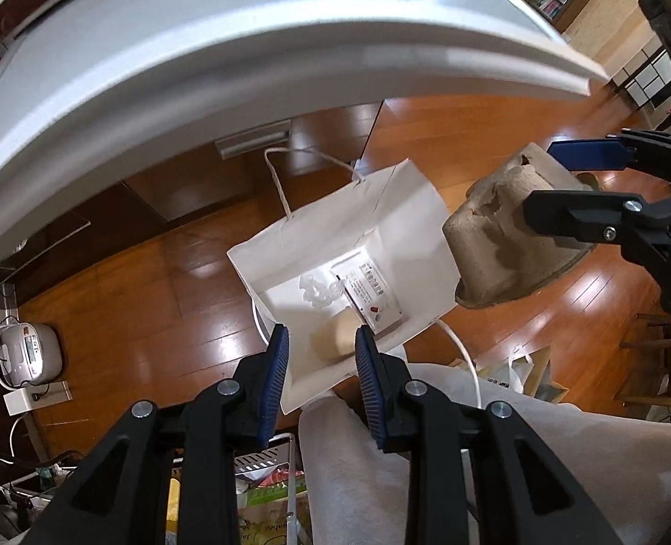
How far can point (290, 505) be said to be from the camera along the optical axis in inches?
13.38

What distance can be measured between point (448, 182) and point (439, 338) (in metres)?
0.534

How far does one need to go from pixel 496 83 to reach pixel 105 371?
1.068 meters

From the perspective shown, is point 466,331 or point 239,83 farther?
point 466,331

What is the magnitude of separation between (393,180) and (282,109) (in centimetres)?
26.3

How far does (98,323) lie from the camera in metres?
0.671

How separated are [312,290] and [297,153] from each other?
1.105 ft

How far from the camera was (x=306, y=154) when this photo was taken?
0.652 metres

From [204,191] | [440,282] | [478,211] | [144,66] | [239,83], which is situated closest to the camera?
[144,66]

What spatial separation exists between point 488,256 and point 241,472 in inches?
24.57

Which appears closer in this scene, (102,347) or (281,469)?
(281,469)

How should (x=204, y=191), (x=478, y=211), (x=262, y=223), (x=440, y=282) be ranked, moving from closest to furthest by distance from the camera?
1. (x=478, y=211)
2. (x=440, y=282)
3. (x=204, y=191)
4. (x=262, y=223)

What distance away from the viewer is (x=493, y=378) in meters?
0.549

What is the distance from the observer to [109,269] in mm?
705

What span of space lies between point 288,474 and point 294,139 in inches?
26.91

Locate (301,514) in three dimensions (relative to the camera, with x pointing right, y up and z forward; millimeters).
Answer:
(-47, -387, 334)

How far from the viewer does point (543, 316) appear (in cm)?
89.1

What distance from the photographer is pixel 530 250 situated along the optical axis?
0.373ft

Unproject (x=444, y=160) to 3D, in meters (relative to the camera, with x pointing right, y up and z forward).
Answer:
(0.402, 0.404, 0.937)

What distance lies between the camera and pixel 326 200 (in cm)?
29.8

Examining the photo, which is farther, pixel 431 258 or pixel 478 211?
pixel 431 258

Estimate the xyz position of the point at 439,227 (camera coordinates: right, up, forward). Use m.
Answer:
(0.128, 0.055, 0.332)

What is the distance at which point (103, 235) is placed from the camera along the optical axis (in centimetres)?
56.3
